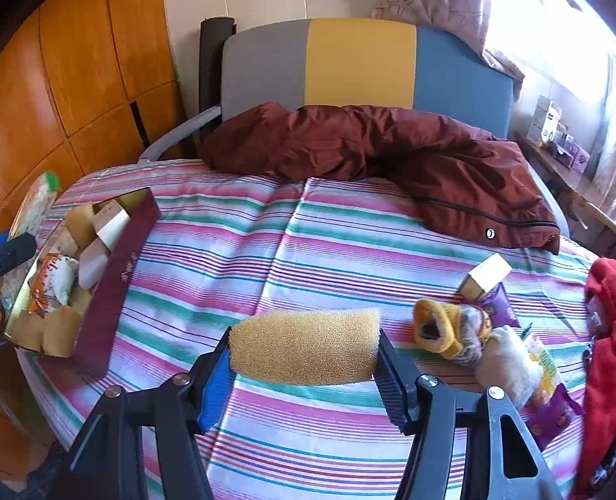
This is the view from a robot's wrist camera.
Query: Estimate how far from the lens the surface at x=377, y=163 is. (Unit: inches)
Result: 14.3
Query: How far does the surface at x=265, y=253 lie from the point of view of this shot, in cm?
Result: 27.3
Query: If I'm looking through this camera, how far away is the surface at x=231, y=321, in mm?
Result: 215
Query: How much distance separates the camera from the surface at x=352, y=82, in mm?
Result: 693
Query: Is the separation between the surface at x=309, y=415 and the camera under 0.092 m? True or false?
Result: False
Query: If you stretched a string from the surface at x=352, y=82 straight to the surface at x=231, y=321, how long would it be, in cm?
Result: 83.5
